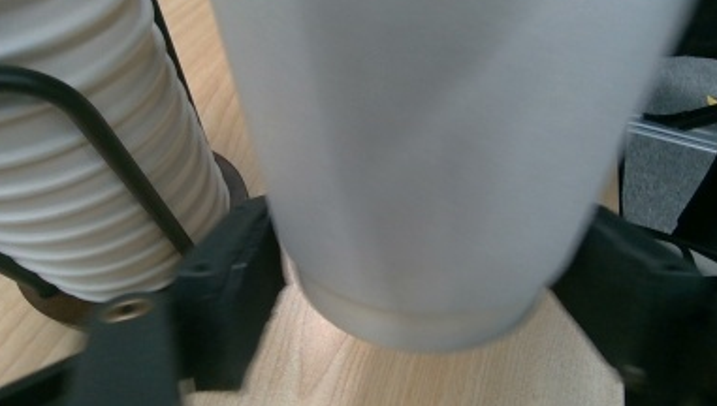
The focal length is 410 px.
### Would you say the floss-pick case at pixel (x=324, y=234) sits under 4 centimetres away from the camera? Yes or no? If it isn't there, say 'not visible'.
not visible

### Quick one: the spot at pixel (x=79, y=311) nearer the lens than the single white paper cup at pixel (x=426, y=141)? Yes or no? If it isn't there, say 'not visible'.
no

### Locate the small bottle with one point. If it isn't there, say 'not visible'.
not visible

